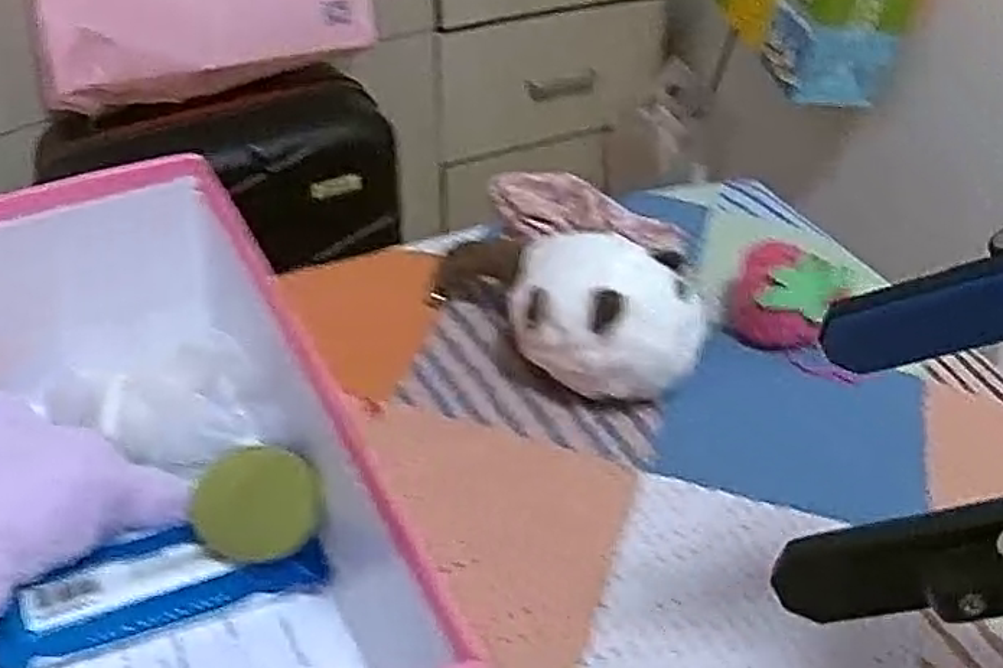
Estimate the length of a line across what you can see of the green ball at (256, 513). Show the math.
Real size: about 4.2 cm
Endpoints: (256, 445), (256, 563)
Size in pixels = 563 - 445 = 118 px
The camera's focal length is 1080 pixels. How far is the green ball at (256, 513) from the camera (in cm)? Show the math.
Distance from the camera = focal length * real size / size in pixels = 1080 * 4.2 / 118 = 38.4 cm
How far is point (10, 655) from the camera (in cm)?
35.6
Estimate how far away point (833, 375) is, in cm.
49.2
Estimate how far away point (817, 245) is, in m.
0.58
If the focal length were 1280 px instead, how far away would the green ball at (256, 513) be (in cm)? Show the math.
Distance from the camera = focal length * real size / size in pixels = 1280 * 4.2 / 118 = 45.6 cm
